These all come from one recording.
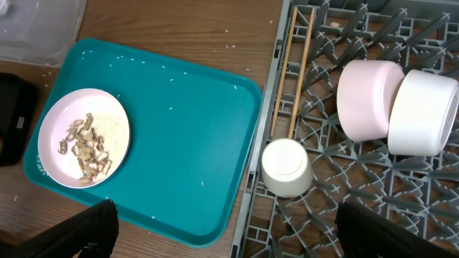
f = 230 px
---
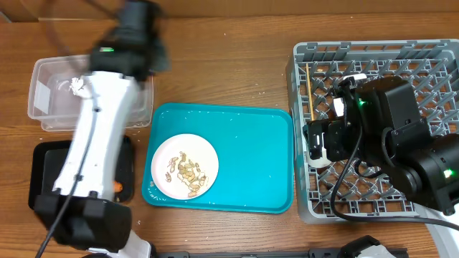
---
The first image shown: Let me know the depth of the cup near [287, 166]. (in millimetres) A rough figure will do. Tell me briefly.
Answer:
Close to 288mm.
